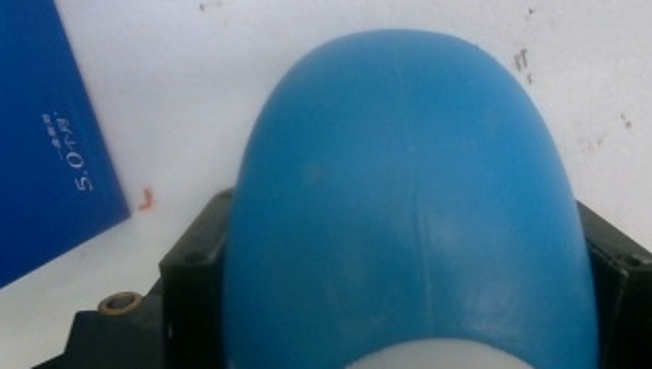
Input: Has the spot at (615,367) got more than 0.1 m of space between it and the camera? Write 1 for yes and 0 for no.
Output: 0
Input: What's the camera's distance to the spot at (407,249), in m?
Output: The spot at (407,249) sits about 0.07 m away.
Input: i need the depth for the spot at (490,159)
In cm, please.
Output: About 7 cm from the camera.
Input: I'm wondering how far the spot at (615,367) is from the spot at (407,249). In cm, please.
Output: They're about 5 cm apart.
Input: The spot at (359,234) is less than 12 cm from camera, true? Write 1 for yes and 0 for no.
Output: 1
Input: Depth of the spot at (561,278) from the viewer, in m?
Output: 0.07 m.
